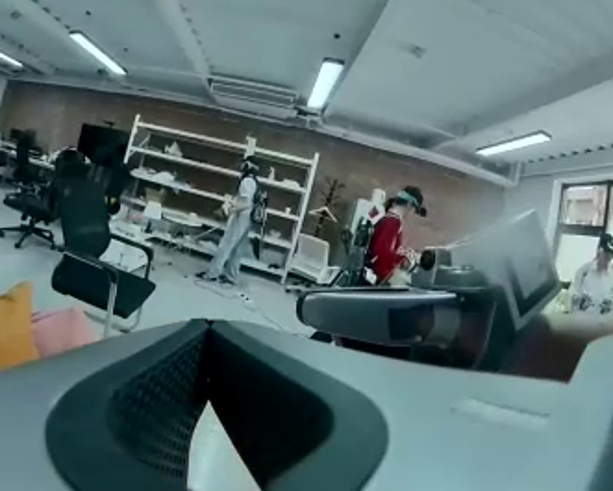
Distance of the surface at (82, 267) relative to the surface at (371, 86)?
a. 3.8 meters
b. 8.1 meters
a. 3.8 meters
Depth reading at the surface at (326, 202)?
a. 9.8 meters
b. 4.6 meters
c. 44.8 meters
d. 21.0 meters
b. 4.6 meters
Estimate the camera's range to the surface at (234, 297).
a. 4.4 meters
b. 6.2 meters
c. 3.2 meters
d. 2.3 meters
c. 3.2 meters
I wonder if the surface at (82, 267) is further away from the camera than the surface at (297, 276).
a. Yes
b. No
b. No
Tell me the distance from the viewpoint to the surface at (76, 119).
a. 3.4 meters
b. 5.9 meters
a. 3.4 meters
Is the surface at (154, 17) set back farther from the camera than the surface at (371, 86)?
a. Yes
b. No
b. No
